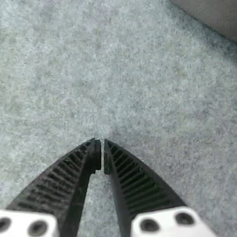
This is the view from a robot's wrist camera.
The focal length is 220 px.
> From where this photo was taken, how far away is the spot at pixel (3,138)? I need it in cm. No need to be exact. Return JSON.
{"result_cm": 14}
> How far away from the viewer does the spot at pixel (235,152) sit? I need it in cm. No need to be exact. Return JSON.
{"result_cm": 14}
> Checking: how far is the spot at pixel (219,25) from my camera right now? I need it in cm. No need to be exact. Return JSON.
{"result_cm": 14}
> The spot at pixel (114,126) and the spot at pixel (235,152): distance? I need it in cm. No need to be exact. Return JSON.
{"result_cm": 7}
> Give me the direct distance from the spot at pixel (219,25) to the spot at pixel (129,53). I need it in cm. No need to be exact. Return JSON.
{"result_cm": 6}
